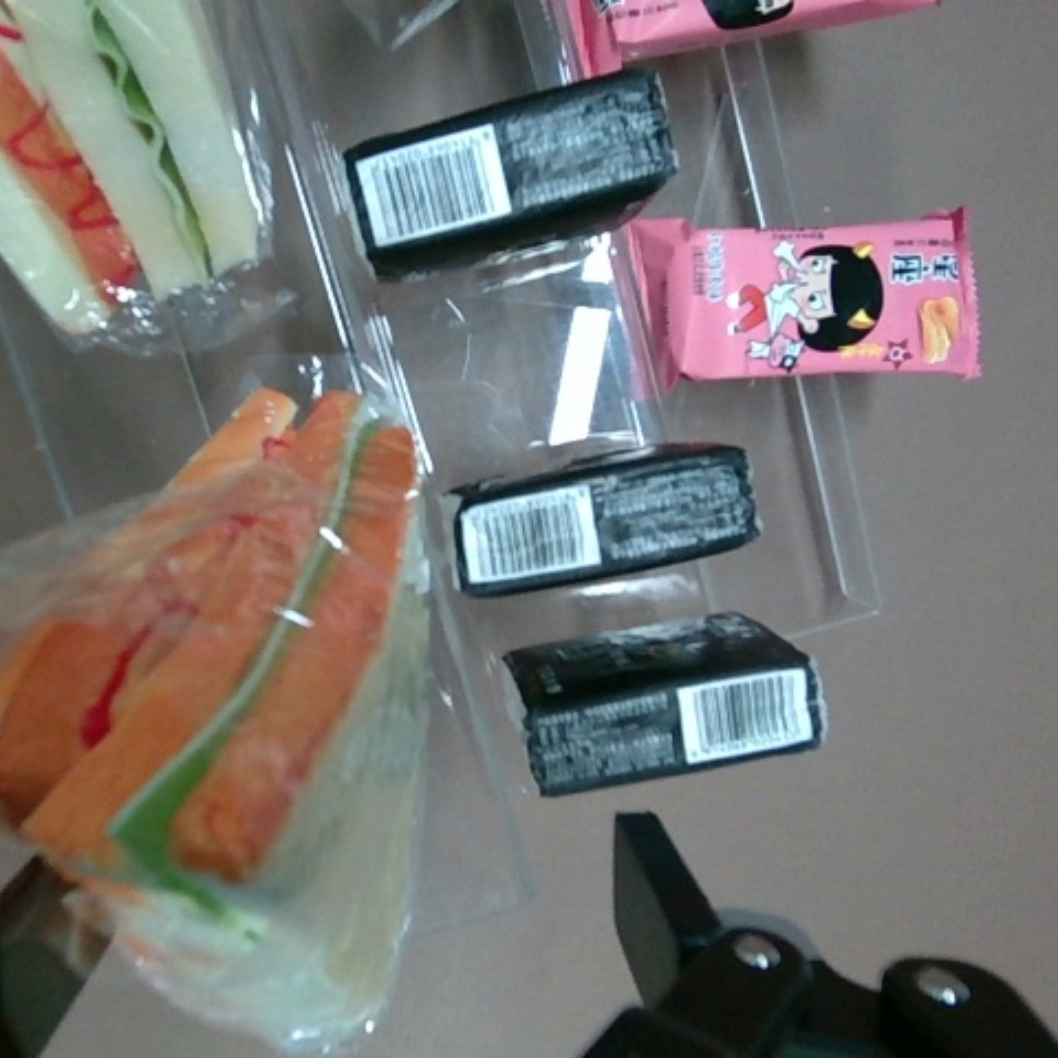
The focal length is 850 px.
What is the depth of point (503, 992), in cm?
37.5
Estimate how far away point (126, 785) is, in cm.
10.5
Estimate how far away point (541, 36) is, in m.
0.308
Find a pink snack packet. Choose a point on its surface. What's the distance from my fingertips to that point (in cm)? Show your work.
Where the fingertips would meet: pixel (372, 822), depth ≈ 15.5 cm
Pink snack packet: pixel (748, 303), depth ≈ 27.1 cm
Ahead = object depth − fingertip depth = 27.1 − 15.5 = 11.6 cm
Right of the fingertips ≈ 11.3 cm
Down from the fingertips ≈ -12.6 cm
Total distance = √(ahead² + right² + down²) = √(11.6² + 11.3² + (-12.6)²) = 20.5 cm
